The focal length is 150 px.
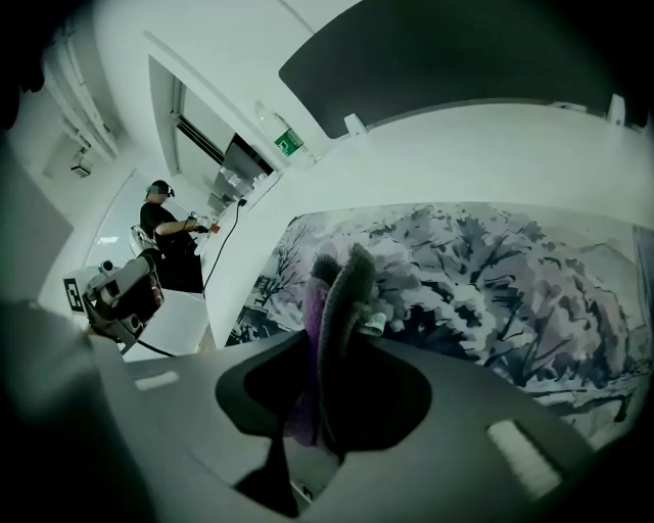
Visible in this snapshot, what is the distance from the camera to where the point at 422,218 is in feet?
0.423

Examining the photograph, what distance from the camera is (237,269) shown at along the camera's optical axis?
339 millimetres

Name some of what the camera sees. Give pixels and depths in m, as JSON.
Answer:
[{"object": "cloth", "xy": [342, 290], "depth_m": 0.081}]

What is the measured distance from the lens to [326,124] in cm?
33.8

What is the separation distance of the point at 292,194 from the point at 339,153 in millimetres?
153

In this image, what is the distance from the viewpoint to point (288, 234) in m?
0.265

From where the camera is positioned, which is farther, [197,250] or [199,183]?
[199,183]

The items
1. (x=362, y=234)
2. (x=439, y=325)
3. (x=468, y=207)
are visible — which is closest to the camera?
(x=439, y=325)

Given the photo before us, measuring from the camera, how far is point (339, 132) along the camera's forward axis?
348 millimetres

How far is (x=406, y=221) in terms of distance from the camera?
5.46 inches

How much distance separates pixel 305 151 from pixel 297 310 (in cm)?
39.3

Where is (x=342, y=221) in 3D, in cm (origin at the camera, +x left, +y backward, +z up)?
(-2.0, -19.5, 4.5)

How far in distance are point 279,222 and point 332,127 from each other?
0.974ft

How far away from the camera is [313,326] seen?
0.094 meters

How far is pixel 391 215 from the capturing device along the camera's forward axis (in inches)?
6.01

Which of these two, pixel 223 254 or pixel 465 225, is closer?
pixel 465 225

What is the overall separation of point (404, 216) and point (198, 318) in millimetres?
3376

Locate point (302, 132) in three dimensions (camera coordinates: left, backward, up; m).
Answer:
(0.084, -0.447, 0.429)
